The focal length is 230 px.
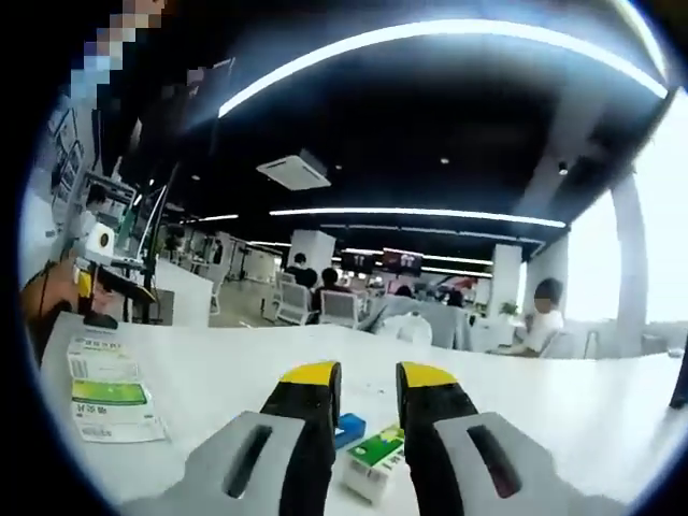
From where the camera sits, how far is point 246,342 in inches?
21.68

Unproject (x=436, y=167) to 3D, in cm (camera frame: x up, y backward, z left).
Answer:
(136.7, -297.4, -100.9)

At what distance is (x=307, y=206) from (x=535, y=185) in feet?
14.151

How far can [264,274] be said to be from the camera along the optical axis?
4.683m

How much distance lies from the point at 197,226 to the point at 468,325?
5.466 m

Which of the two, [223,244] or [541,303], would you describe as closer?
[541,303]

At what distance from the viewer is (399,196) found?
3.950 m

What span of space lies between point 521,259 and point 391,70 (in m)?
5.177

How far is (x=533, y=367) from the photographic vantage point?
0.604 meters

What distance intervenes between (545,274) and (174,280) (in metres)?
6.215

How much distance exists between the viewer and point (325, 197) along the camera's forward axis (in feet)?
14.188

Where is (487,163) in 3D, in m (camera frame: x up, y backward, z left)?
(1.356, -2.623, -1.663)

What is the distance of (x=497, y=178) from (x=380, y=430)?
3590mm

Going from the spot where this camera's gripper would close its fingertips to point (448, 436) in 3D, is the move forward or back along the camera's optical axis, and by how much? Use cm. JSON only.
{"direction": "back", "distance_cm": 7.8}

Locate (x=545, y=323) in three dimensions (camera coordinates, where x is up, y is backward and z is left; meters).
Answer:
(-0.431, -1.215, -1.270)

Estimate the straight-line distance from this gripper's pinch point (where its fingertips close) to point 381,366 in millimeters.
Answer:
522

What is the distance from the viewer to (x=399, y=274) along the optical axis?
3.446m

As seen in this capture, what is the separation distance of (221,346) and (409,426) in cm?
56.5

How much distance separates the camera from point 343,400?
1.168ft

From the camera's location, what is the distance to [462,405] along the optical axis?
0.064 metres

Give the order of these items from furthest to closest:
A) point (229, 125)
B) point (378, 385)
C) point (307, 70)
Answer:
point (229, 125)
point (307, 70)
point (378, 385)

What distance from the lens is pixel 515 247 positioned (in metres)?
4.899

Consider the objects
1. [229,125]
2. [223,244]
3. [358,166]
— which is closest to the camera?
[229,125]

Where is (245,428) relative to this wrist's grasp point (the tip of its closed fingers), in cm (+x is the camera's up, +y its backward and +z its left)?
(0.2, 7.7, 5.0)

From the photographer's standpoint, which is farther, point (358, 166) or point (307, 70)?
point (358, 166)

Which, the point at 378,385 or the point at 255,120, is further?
the point at 255,120

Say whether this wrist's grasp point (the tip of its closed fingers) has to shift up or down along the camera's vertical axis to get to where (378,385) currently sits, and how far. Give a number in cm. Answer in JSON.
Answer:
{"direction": "down", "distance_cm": 21.6}
